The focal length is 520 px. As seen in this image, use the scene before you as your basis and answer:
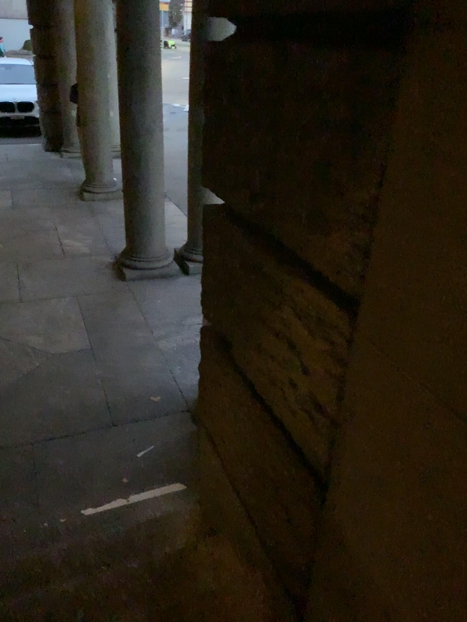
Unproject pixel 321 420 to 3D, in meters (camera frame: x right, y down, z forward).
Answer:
(0.21, 0.28, 1.23)

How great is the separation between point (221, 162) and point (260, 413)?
2.57 feet

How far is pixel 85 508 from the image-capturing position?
2568 mm

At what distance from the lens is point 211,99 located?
5.25ft

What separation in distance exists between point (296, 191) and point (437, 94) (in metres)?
0.50

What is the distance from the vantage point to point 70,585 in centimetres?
185

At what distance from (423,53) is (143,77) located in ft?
14.7

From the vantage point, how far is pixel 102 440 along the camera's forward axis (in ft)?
10.4

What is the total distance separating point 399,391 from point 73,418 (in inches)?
113

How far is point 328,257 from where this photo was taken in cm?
111

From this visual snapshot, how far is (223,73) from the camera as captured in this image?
58.4 inches

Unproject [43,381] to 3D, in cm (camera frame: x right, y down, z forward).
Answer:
(-135, 55, 368)

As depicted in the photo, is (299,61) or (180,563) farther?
(180,563)

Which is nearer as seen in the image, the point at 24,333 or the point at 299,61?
the point at 299,61

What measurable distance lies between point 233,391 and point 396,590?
0.90 m

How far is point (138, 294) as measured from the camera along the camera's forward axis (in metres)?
4.97

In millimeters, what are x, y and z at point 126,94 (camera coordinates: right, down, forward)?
(-980, -1938, 4762)

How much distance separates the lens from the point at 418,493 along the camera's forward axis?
87 centimetres

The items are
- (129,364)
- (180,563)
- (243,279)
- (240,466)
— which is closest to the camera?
(243,279)

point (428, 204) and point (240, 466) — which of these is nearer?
point (428, 204)

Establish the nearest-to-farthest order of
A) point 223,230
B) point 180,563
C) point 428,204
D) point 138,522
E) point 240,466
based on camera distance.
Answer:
1. point 428,204
2. point 223,230
3. point 240,466
4. point 180,563
5. point 138,522

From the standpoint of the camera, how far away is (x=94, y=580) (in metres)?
1.86

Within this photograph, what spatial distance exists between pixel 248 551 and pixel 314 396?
3.14ft
